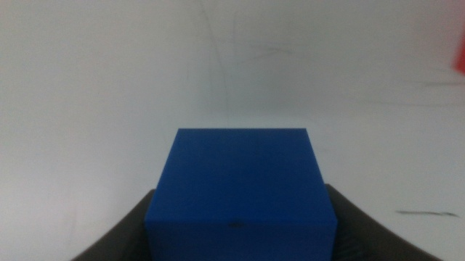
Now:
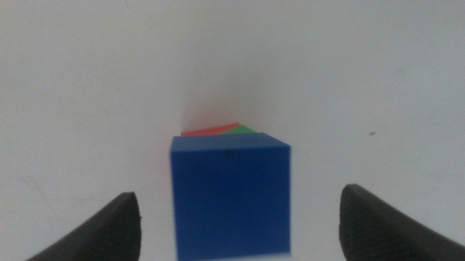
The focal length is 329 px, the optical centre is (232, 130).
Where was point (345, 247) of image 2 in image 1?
on the gripper
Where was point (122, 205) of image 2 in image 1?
on the gripper
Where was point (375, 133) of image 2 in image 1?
out of view
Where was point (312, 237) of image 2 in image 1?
out of view
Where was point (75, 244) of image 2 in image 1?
on the gripper
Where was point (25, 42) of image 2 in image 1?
out of view
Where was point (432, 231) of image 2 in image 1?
on the gripper
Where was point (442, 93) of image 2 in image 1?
out of view
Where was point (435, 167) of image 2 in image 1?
out of view
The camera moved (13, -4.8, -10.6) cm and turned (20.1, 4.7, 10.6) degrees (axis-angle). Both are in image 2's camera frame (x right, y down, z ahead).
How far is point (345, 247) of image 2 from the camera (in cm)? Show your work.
In image 1: it moves with the camera, so can't triangulate
Estimated depth ≈ 11.6 cm
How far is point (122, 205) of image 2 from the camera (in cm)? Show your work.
In image 1: it moves with the camera, so can't triangulate
Estimated depth ≈ 10.4 cm
